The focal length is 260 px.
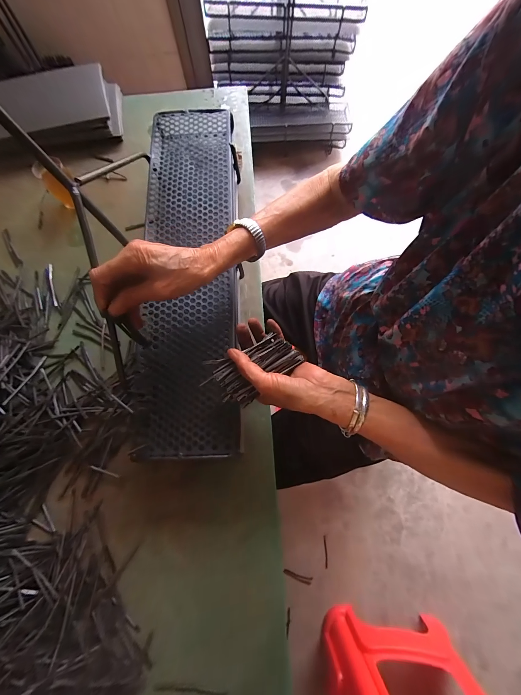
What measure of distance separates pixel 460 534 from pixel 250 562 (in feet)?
3.080

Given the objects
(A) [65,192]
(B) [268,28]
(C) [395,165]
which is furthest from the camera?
(B) [268,28]

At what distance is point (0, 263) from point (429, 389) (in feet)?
2.528

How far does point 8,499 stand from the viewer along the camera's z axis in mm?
394

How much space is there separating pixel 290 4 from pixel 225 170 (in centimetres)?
123.7

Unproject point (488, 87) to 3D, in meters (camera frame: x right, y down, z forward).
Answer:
(0.151, -0.172, 0.170)

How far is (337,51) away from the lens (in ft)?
3.816

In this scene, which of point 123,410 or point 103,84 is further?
point 103,84

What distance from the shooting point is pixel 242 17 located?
1.100 m

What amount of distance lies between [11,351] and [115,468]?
0.279m

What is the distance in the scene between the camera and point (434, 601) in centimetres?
85.9

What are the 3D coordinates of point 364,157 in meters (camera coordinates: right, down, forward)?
(0.115, -0.211, 0.286)

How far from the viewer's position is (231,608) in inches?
14.98

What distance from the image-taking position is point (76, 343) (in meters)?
0.470

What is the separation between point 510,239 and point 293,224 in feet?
0.793

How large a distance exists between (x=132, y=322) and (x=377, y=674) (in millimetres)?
1082

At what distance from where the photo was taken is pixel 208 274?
1.001 ft

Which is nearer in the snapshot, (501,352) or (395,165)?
(501,352)

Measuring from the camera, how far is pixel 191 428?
1.156 ft

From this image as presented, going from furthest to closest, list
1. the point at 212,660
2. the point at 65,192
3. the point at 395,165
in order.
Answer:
the point at 65,192 > the point at 212,660 > the point at 395,165

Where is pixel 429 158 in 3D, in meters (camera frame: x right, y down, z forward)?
(0.147, -0.165, 0.225)

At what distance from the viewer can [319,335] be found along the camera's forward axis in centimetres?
52.6

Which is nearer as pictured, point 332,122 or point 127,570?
point 127,570
